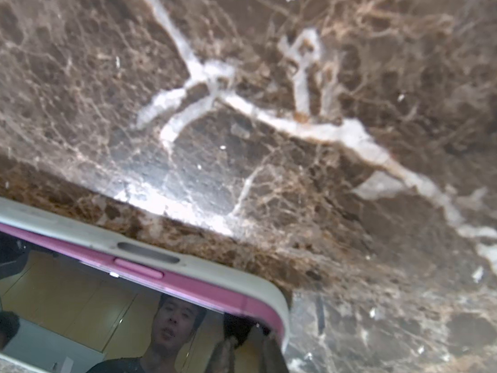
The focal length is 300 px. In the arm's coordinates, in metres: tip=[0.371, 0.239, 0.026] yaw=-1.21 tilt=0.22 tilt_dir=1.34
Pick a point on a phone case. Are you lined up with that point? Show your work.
Phone case: at (221, 287)
Where the gripper would land: (245, 343)
Offset right in the image ~ -0.009 m
Offset up in the image ~ 0.017 m
Image right, in the arm's axes = (cos(yaw), sin(yaw)) = (cos(-1.21), sin(-1.21)) = (0.353, -0.936)
Image up, in the arm's axes = (-sin(yaw), cos(yaw)) = (0.936, 0.353)
Move = offset right * image right + offset up * image up = -0.009 * (0.353, -0.936) + 0.017 * (0.936, 0.353) = (0.013, 0.014) m
Goal = tip + move = (0.371, 0.239) + (0.013, 0.014) = (0.384, 0.253) m
Distance to move = sqrt(0.013**2 + 0.014**2) = 0.019 m
Lined up (within 0.02 m)? 0.019 < 0.02, so yes
